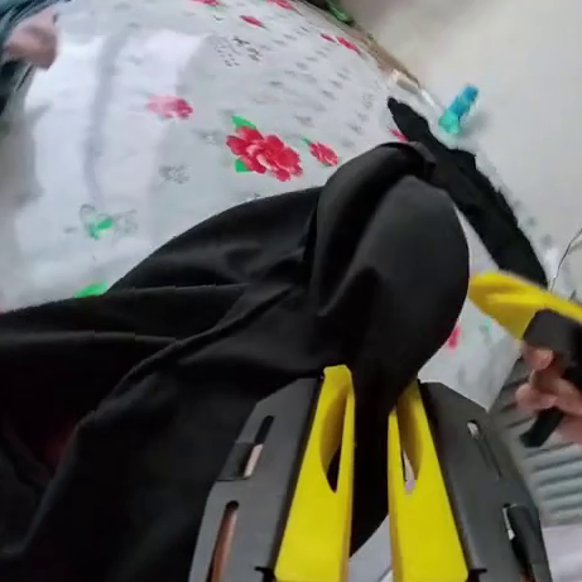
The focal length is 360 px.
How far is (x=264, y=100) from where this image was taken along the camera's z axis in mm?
809

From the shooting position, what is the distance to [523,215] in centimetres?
151.1

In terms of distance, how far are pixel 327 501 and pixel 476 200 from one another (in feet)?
4.246

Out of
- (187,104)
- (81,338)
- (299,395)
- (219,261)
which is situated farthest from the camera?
(187,104)

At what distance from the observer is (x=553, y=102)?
132.2 cm

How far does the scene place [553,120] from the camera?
1346 millimetres

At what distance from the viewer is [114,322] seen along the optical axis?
31.1cm

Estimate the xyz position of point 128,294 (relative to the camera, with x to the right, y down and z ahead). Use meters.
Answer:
(-0.155, -0.002, 0.332)

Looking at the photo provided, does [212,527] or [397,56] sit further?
[397,56]

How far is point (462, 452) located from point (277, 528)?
4.9cm

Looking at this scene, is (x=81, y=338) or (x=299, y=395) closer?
(x=299, y=395)

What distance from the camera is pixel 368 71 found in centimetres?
147.4

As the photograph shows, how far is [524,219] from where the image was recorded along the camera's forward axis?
149.7 centimetres

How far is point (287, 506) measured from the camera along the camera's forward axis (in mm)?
69

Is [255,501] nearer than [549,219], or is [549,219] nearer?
[255,501]

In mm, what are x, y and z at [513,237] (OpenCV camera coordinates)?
(764, -222, 1104)

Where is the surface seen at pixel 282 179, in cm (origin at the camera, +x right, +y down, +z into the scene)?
(-2.2, -20.5, 66.4)

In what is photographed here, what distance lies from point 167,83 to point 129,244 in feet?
1.400

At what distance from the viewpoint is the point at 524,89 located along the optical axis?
1406 mm

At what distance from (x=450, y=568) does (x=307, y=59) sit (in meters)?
1.390

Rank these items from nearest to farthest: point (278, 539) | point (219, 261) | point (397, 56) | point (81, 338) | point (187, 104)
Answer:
point (278, 539), point (81, 338), point (219, 261), point (187, 104), point (397, 56)

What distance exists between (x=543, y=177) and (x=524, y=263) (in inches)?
29.98

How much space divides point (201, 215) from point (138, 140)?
0.176 m
